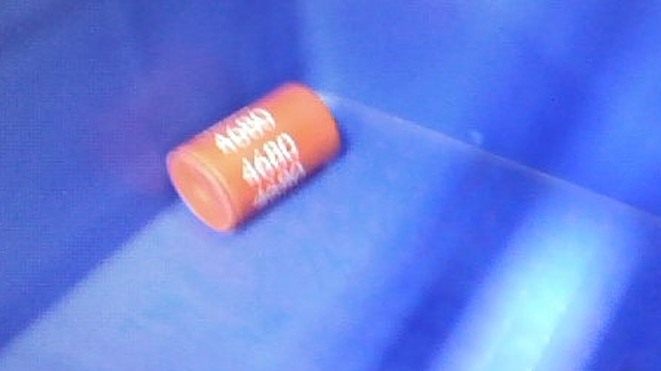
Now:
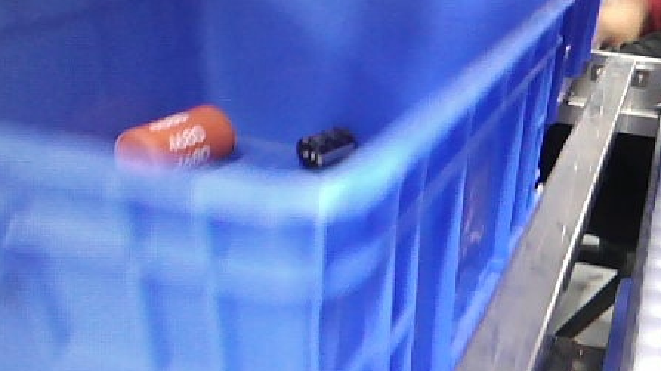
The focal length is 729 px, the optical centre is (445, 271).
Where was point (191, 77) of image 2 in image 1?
[282, 30]
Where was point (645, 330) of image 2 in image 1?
out of view
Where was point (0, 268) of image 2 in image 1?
out of view
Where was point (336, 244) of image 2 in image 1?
out of view
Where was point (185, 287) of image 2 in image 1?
out of view
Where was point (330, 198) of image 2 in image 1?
out of view
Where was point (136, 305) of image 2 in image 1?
out of view
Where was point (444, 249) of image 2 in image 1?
out of view
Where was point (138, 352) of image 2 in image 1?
out of view
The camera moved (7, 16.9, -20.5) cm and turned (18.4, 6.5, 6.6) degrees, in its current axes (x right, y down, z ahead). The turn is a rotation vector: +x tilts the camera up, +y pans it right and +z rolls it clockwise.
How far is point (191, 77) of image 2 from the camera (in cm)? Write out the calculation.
In image 1: (282, 30)
Lens distortion: small
Without the rotation = (282, 30) rotated by (-18.4, -6.5, -6.6) degrees = (189, 293)
Shift in y = 293 - 77 = 216 px
Pixels from centre = 293 - 271 = 22 px
Depth = (focal length * move down - pixels from centre * move ahead) / shift = (729 * 16.9 - 22 * (-20.5)) / 216 = (12320.1 - (-451)) / 216 = 12771.1 / 216 = 59.1 cm
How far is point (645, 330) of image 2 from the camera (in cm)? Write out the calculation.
In image 1: out of view, so can't triangulate
Estimated depth ≈ 44.9 cm
